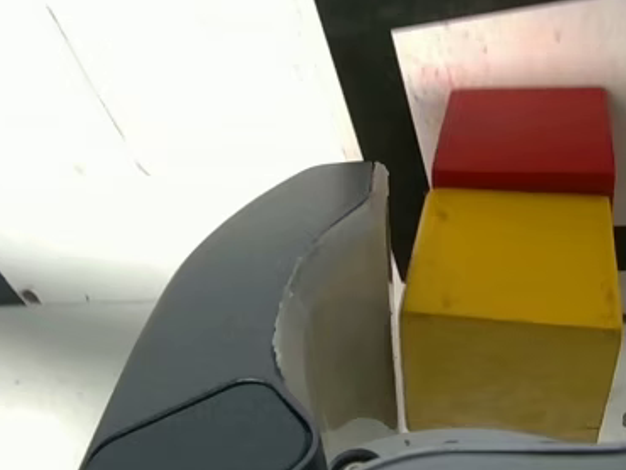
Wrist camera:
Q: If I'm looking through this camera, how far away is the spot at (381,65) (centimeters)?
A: 17.9 cm
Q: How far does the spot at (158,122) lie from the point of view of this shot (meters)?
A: 0.213 m
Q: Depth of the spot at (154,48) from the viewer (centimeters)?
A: 19.6 cm
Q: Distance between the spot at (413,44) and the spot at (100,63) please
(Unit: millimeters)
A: 96 mm
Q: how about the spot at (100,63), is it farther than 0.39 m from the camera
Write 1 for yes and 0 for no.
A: 0
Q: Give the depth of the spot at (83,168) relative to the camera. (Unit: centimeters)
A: 23.5 cm
